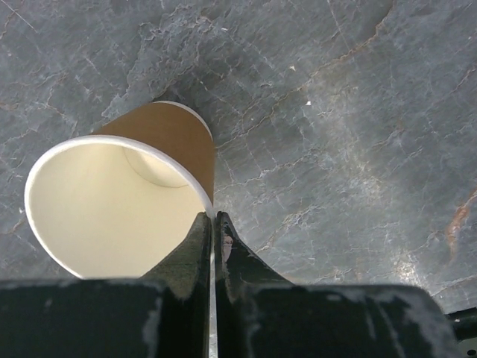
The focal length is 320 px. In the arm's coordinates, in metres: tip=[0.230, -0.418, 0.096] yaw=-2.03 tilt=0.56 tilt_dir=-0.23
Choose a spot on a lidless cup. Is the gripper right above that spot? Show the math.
Lidless cup: at (119, 201)
Where the gripper would land: (230, 168)
Offset right in the picture ≈ -0.061 m
Offset up in the picture ≈ -0.007 m
Picture right, in the arm's axes = (cos(yaw), sin(yaw)) = (cos(-2.03), sin(-2.03)) = (-0.443, -0.896)
Picture up, in the arm's axes = (-sin(yaw), cos(yaw)) = (0.896, -0.443)
Move = offset right * picture right + offset up * picture up = -0.061 * (-0.443, -0.896) + (-0.007) * (0.896, -0.443) = (0.021, 0.058) m
Target = tip + move = (0.230, -0.418) + (0.021, 0.058) = (0.251, -0.360) m
Distance to move = sqrt(0.021^2 + 0.058^2) = 0.062 m
Lined up (within 0.02 m)? 0.062 >= 0.02, so no
